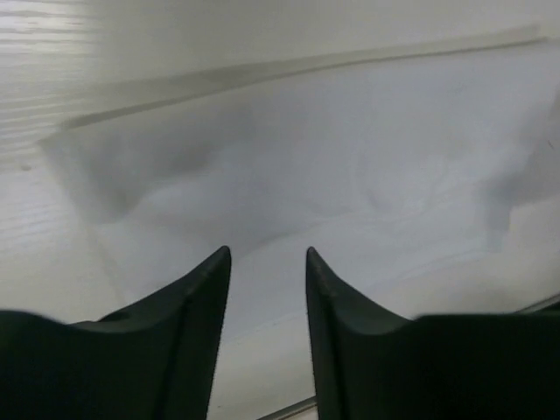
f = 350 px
Operator: State how much farther from the camera the wrinkled clothing @ (332, 175) is than the point at (300, 53).
Robot: About 5 cm further away.
Operator: how about the point at (353, 172), is it farther than 10 cm from the camera
Return a boolean.
Robot: True
Operator: Estimate the distance that separates the point at (520, 110) and the point at (146, 160).
Robot: Around 28 cm.
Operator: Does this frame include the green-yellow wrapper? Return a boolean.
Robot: False
